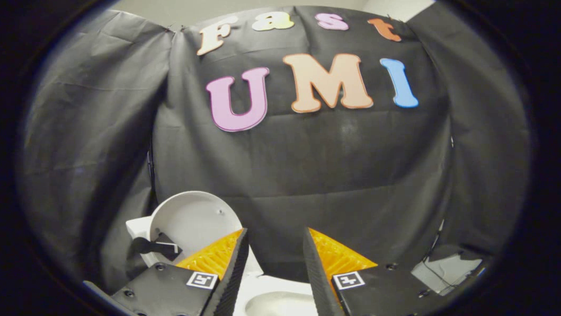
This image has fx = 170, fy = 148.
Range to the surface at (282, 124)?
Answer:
Roughly 664 mm
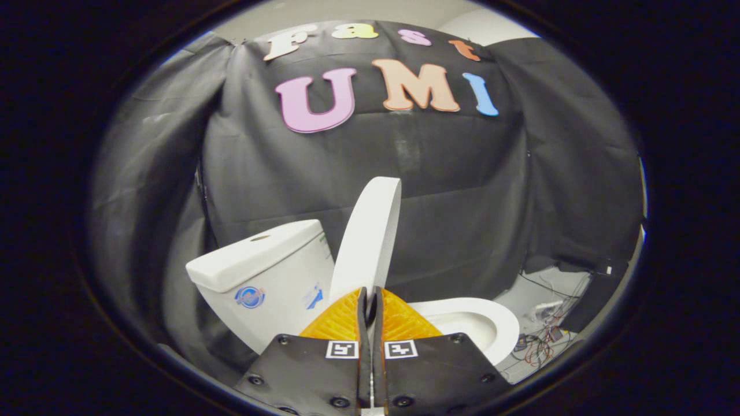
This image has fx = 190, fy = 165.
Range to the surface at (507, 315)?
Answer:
Roughly 291 mm
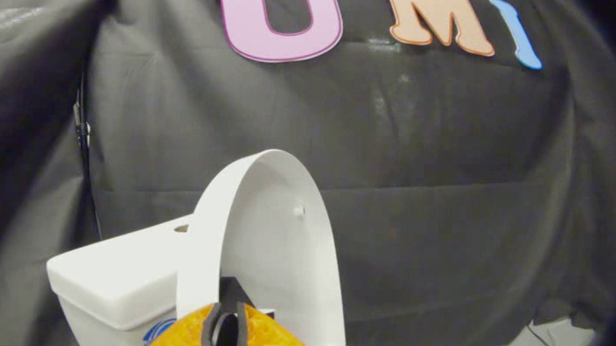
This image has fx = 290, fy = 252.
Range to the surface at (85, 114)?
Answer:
Roughly 510 mm
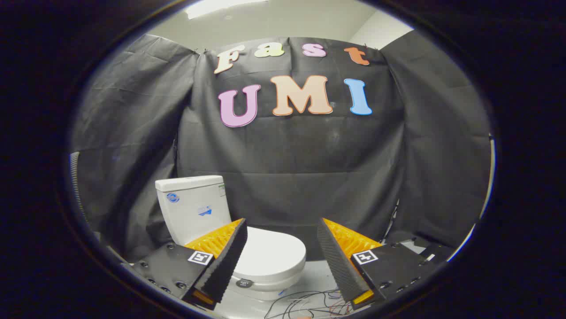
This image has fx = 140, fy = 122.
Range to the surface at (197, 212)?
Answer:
Roughly 508 mm
